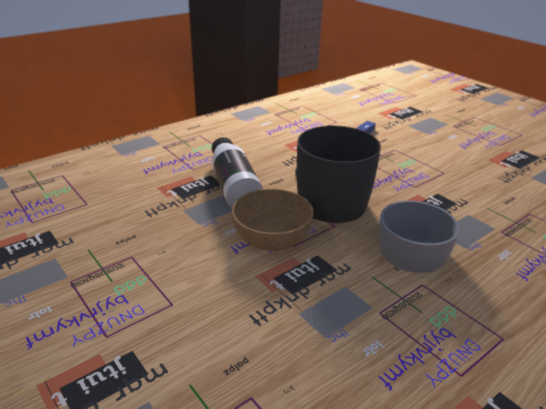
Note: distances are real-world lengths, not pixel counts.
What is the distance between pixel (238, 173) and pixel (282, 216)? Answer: 70 millimeters
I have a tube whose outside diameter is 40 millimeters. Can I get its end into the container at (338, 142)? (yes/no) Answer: Yes
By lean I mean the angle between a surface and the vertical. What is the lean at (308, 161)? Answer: 0°
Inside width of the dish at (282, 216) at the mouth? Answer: 82 millimeters
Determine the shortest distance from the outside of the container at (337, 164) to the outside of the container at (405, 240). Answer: 33 millimeters
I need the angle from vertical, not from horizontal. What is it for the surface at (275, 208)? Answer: 32°
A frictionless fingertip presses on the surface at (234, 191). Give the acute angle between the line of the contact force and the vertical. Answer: 90°
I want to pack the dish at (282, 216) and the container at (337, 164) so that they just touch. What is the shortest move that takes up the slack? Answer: 8 millimeters
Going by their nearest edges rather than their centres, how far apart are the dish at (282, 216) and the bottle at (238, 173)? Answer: 6 millimeters
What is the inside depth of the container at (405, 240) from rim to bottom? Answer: 37 millimeters
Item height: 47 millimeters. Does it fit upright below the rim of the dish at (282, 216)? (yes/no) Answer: No
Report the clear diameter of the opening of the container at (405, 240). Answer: 72 millimeters
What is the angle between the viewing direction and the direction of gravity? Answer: 57°
